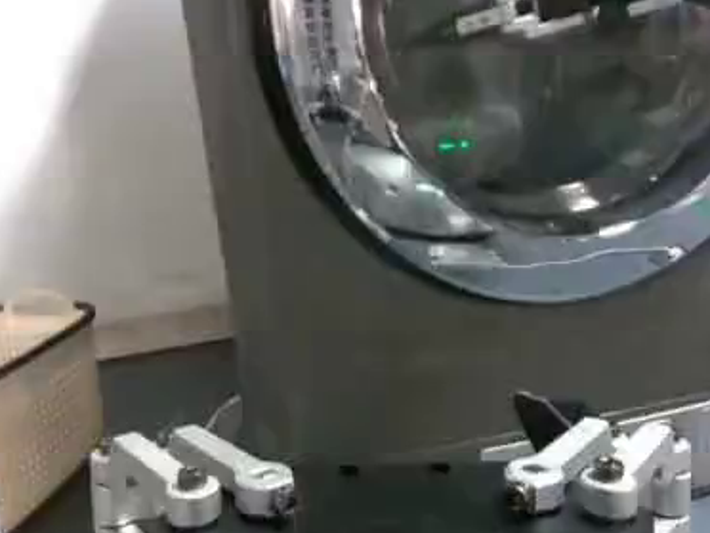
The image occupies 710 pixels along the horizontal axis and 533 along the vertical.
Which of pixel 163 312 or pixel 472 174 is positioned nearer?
pixel 472 174

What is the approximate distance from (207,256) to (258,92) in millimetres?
964

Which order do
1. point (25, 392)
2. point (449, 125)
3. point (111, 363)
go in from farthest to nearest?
point (111, 363) > point (25, 392) > point (449, 125)

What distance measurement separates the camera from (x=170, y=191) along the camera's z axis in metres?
1.405

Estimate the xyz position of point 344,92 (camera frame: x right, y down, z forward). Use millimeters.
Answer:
(-8, -140, 508)

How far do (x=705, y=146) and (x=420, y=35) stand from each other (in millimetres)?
298

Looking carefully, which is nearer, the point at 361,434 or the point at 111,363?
the point at 361,434

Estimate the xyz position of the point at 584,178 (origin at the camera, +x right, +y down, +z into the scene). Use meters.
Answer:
(0.223, -0.085, 0.609)

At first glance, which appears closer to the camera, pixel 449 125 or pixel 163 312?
pixel 449 125

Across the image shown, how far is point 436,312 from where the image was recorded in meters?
0.615

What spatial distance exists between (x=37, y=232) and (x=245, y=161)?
0.996m

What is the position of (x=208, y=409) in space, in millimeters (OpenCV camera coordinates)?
(-257, 252, 1112)

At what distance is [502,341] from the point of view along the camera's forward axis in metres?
0.636

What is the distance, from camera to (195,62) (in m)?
0.581

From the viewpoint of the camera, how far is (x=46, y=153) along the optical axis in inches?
52.34

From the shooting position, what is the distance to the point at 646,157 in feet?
2.017

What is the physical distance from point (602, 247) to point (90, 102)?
1138mm

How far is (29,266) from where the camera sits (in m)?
1.365

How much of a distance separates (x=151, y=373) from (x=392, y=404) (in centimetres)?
83.7

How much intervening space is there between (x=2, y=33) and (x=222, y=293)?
0.700 m

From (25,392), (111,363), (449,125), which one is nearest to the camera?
(449,125)

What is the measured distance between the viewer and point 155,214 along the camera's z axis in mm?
1406

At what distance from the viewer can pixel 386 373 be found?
2.028 ft
